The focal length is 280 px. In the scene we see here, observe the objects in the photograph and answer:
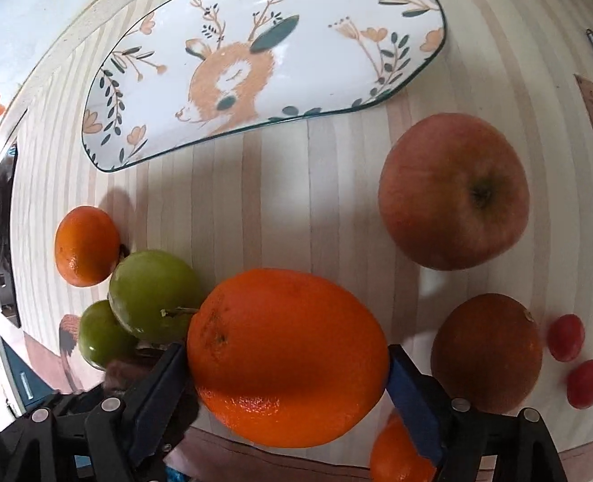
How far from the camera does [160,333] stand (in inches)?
5.09

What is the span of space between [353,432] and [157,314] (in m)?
0.134

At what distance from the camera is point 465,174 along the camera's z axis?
0.069m

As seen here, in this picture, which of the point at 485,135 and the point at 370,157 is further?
the point at 370,157

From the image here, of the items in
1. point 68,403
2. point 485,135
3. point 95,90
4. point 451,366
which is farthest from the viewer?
point 95,90

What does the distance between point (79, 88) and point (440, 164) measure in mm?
387

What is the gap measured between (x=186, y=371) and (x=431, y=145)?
0.120 metres

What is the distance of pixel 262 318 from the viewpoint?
0.085 metres

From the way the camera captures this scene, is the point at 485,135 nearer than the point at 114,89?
Yes

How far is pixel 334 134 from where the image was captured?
140 mm

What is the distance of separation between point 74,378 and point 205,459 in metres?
0.222

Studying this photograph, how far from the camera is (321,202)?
143mm

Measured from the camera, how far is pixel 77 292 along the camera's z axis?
220 millimetres

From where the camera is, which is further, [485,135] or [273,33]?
[273,33]

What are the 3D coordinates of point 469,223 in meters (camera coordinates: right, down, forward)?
(0.052, -0.007, 0.072)

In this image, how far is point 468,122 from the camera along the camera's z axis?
0.073 meters

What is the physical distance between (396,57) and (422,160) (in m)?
0.082

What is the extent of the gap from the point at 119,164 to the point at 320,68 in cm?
14.1

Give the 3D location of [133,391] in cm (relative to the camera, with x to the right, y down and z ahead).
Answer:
(-5.3, 4.7, 6.9)

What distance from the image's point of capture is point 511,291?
11.2 centimetres

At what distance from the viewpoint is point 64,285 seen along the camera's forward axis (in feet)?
0.759

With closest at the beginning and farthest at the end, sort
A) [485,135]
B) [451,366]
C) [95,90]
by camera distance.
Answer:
[485,135]
[451,366]
[95,90]

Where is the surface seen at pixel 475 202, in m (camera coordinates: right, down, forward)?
(0.053, -0.013, 0.070)
